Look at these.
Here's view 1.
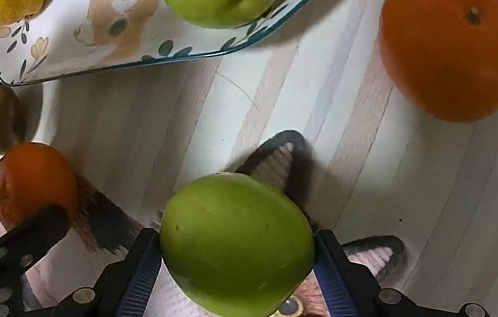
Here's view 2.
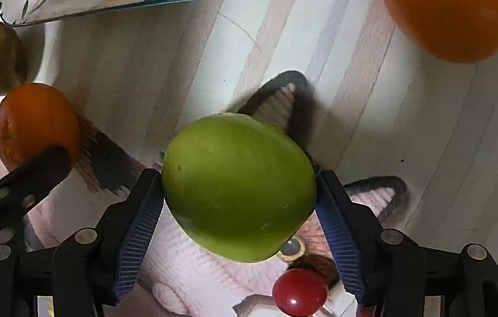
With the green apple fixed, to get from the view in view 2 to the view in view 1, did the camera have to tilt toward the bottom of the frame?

no

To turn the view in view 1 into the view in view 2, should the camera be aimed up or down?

down

